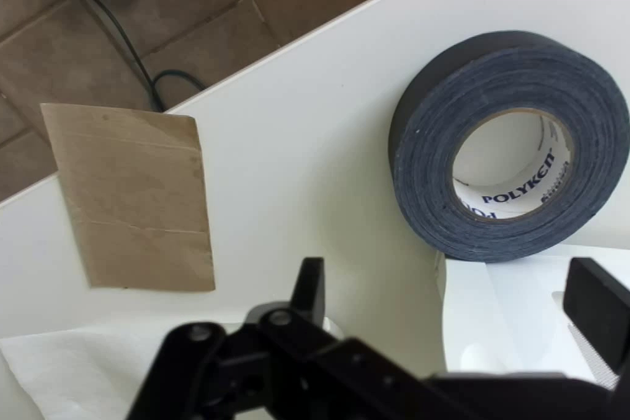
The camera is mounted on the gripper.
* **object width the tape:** 15.6 centimeters
